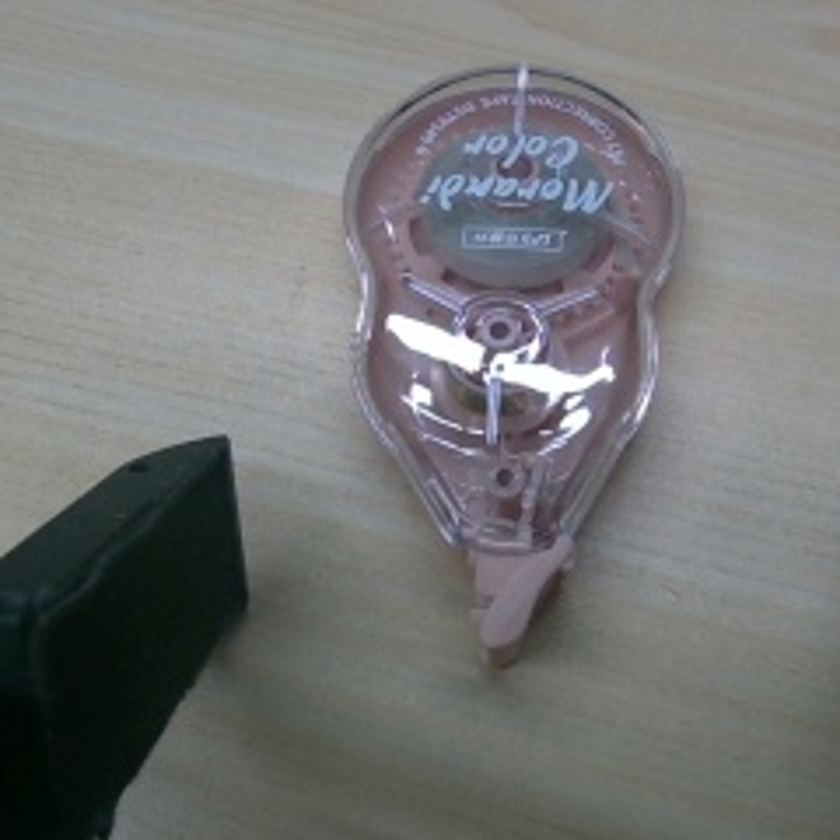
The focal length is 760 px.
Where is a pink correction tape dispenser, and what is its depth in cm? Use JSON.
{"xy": [516, 187], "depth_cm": 11.5}
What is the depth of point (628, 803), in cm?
8.9
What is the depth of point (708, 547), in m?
0.103
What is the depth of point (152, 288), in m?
0.123
